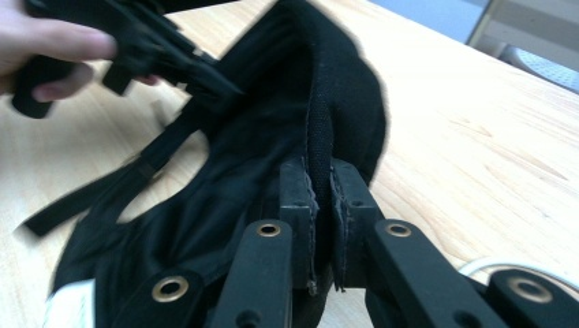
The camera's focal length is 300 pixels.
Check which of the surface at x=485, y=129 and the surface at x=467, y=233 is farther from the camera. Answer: Comparing the surface at x=467, y=233 and the surface at x=485, y=129, the more distant object is the surface at x=485, y=129.
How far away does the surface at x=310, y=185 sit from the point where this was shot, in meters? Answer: In camera coordinates, the surface at x=310, y=185 has a depth of 0.093 m.
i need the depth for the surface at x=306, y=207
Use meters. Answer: The surface at x=306, y=207 has a depth from the camera of 0.077 m.
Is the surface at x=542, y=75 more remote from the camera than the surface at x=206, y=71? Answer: yes
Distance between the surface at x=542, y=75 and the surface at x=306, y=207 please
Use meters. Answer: A straight line from the surface at x=542, y=75 to the surface at x=306, y=207 would be 1.938 m long.
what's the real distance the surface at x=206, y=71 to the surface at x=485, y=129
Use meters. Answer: Going straight from the surface at x=206, y=71 to the surface at x=485, y=129 covers 0.283 m.
